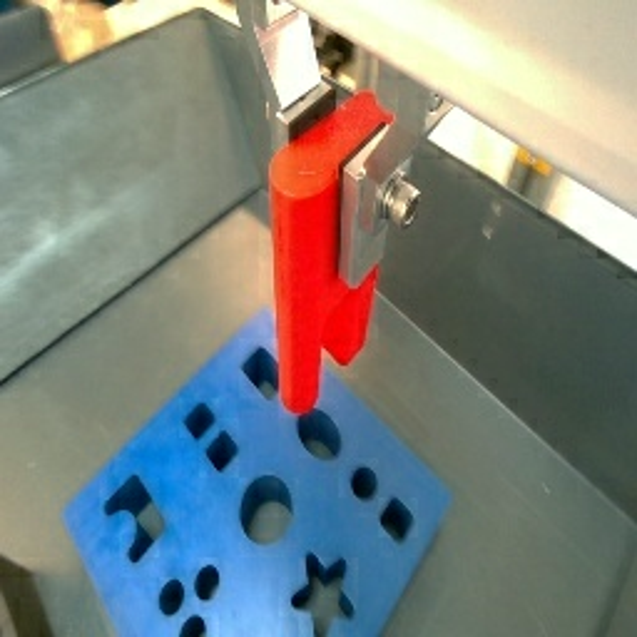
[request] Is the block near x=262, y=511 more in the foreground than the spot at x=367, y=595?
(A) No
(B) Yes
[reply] (A) No
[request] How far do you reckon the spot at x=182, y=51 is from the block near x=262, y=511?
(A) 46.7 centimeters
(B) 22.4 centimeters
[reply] (A) 46.7 centimeters
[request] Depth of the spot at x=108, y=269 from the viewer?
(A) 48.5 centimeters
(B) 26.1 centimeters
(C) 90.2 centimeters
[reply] (A) 48.5 centimeters
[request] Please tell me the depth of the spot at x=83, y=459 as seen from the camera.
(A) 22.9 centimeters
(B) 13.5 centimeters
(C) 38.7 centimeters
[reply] (C) 38.7 centimeters
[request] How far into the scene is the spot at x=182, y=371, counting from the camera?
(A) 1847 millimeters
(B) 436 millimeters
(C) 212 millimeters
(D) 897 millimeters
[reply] (B) 436 millimeters
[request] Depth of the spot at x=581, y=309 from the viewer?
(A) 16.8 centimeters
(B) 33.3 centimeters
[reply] (B) 33.3 centimeters
